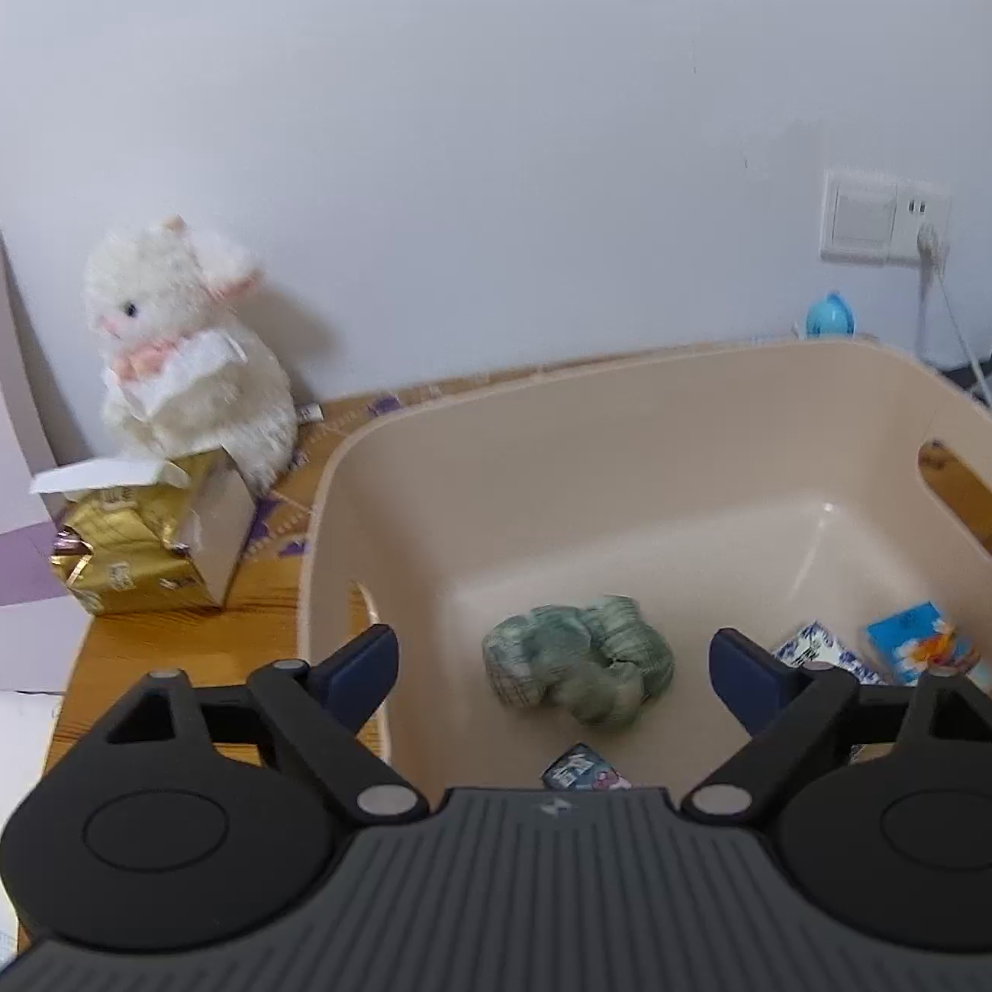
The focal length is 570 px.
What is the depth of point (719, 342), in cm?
53.9
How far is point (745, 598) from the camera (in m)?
0.30
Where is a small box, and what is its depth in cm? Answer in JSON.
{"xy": [154, 532], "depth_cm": 29.6}
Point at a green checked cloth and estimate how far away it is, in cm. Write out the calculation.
Position in the image: (594, 662)
Edges: (489, 680), (671, 652)
Span in the image = √((671 - 489)² + (680 - 652)²) = 184 px
Physical span ≈ 8.6 cm
Distance = focal length × physical span / span in the image = 570 × 8.6 / 184 = 26.6 cm
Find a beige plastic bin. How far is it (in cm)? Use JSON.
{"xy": [752, 491], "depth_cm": 33.0}
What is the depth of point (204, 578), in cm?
30.5
